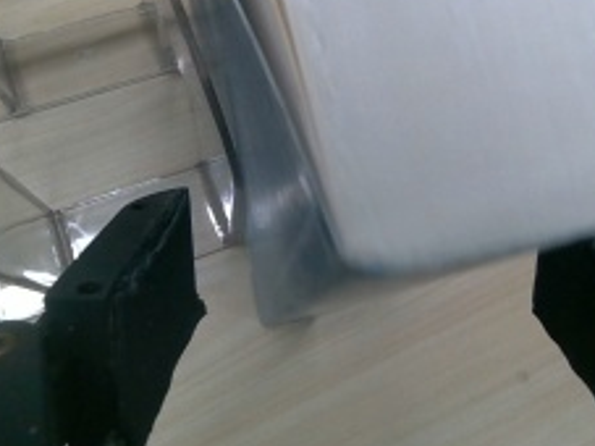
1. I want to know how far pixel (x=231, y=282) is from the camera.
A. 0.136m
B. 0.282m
B
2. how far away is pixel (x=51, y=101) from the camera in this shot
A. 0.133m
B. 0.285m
B
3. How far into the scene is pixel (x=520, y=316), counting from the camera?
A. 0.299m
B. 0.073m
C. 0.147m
A
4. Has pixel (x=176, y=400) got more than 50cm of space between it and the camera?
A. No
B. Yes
A
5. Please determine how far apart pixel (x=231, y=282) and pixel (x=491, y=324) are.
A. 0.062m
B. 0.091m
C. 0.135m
C
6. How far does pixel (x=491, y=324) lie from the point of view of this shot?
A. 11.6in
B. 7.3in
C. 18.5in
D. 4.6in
A
